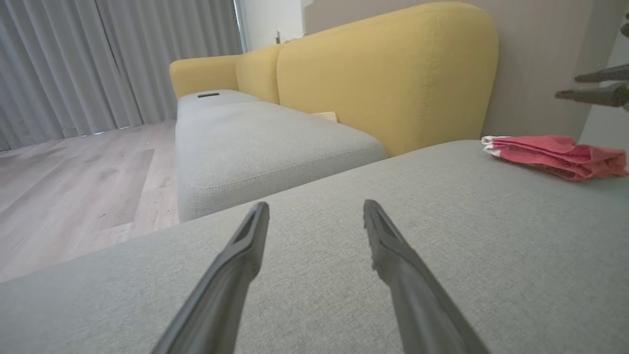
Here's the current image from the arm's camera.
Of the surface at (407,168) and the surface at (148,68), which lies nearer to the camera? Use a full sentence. Between the surface at (407,168) and the surface at (148,68), the one closer to the camera is the surface at (407,168).
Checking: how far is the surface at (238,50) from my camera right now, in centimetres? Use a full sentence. The distance from the camera to the surface at (238,50) comes out to 326.3 centimetres.
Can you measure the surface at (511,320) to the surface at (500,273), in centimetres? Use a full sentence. Measured point to point, the surface at (511,320) and the surface at (500,273) are 4.4 centimetres apart.
